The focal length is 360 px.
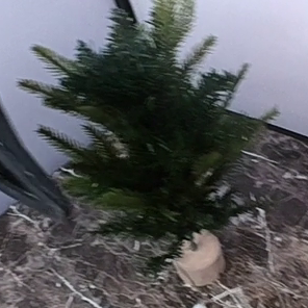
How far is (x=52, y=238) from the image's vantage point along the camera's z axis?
2.294 feet

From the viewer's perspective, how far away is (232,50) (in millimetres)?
732

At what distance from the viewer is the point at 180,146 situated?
1.068 feet

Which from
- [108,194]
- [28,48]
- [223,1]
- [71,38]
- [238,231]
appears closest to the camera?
[108,194]

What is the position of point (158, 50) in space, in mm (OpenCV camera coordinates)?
(5, -98, 328)

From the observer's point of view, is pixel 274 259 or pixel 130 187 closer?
pixel 130 187

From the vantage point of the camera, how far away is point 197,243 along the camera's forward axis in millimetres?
523

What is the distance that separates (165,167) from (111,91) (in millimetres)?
86

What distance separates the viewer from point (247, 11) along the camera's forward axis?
63.2 centimetres

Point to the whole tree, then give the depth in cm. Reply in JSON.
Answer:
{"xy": [153, 139], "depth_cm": 32.2}

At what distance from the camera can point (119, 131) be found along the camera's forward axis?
1.031 feet

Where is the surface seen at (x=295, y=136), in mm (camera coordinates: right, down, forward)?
(293, -36, 703)

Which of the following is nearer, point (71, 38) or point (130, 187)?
point (130, 187)

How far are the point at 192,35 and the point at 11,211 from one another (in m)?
0.60

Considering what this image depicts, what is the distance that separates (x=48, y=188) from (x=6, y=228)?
2.332ft

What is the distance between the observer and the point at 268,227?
56.2 cm

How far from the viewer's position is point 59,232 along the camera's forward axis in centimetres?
70.4

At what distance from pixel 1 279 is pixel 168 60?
0.57 meters
